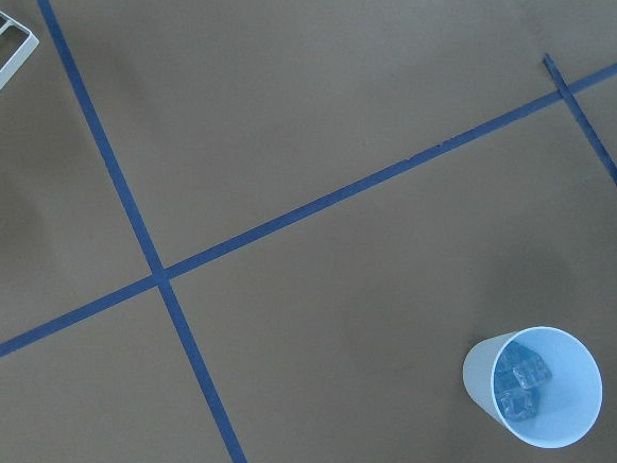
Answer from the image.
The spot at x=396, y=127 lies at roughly 17.4 inches from the camera.
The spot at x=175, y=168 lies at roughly 16.7 inches from the camera.
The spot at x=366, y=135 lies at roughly 17.3 inches from the camera.
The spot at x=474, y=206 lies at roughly 17.0 inches from the camera.
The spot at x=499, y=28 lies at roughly 18.3 inches from the camera.
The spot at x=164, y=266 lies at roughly 16.1 inches from the camera.
